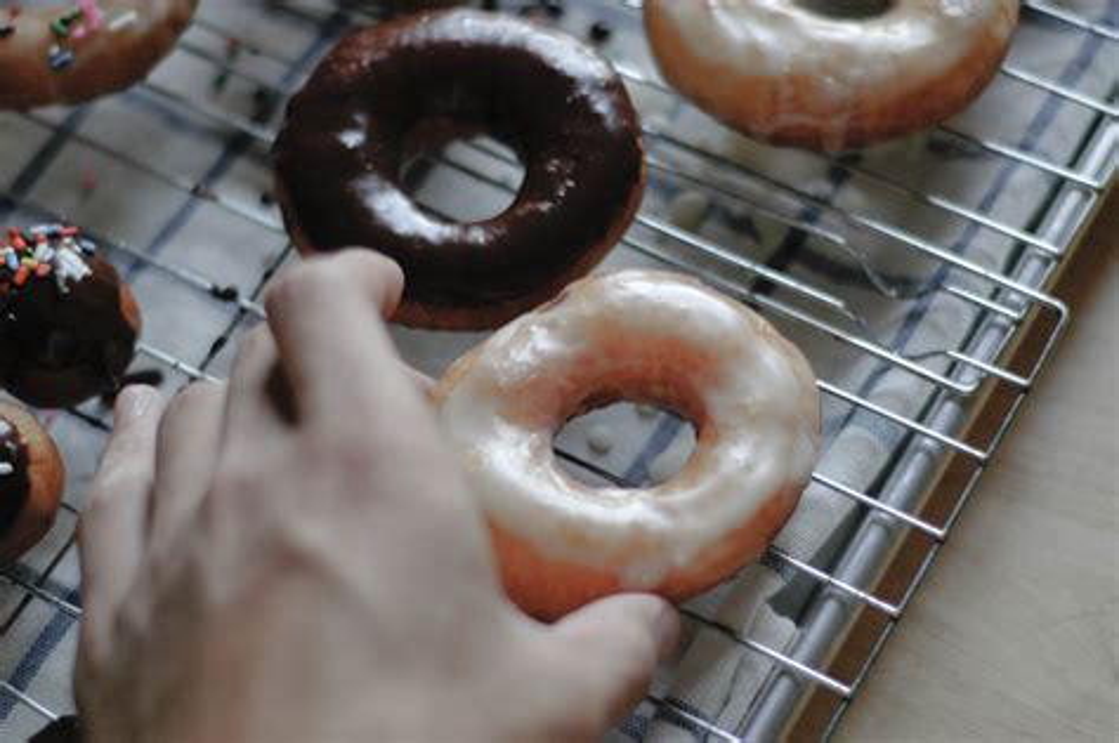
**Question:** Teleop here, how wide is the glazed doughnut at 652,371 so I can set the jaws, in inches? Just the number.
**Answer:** 3.2

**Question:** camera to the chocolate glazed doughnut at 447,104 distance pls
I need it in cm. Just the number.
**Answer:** 67.6

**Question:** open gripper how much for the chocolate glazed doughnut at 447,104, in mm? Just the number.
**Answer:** 92

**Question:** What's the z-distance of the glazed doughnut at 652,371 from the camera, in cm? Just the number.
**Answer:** 61.9

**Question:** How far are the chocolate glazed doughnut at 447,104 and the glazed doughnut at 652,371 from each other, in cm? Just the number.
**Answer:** 10.3

